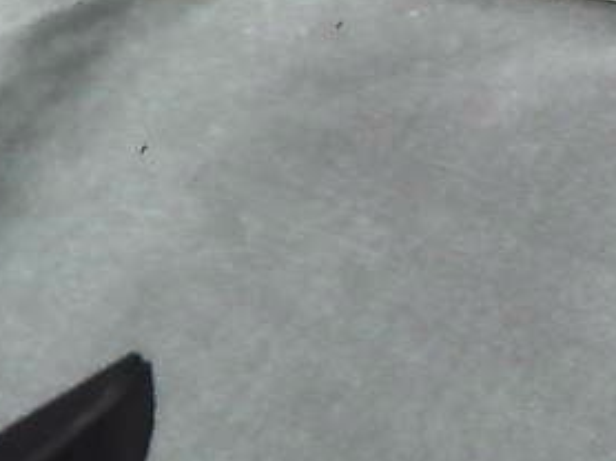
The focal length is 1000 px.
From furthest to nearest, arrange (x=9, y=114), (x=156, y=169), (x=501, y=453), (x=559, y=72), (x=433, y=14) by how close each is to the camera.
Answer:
(x=9, y=114) → (x=156, y=169) → (x=433, y=14) → (x=559, y=72) → (x=501, y=453)

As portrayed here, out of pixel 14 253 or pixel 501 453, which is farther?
pixel 14 253

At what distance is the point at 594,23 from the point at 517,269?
0.127 m

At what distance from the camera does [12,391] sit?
502 millimetres

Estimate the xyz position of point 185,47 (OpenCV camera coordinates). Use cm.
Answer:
(-6.8, -10.2, 56.5)

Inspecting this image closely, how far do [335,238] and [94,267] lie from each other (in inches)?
5.16

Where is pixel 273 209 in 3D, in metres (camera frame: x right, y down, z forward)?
(-0.016, -0.010, 0.482)

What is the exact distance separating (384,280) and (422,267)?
0.058ft

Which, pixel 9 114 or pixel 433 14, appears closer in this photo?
pixel 433 14

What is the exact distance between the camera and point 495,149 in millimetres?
439

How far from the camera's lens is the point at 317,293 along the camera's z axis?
1.471ft

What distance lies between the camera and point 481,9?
0.480 metres

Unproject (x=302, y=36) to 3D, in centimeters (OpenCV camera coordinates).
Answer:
(-0.3, -10.3, 52.8)

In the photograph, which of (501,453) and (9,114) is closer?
(501,453)

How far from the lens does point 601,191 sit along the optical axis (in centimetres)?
40.6

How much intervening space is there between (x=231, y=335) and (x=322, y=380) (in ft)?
0.175

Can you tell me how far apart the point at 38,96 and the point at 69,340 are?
0.168 meters

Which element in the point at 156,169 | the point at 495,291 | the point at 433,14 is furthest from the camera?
the point at 156,169

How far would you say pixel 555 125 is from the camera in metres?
0.430

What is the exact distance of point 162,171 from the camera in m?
0.526

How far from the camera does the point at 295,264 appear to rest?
1.512 feet

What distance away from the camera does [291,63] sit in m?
0.522

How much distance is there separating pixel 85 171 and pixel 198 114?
68 mm
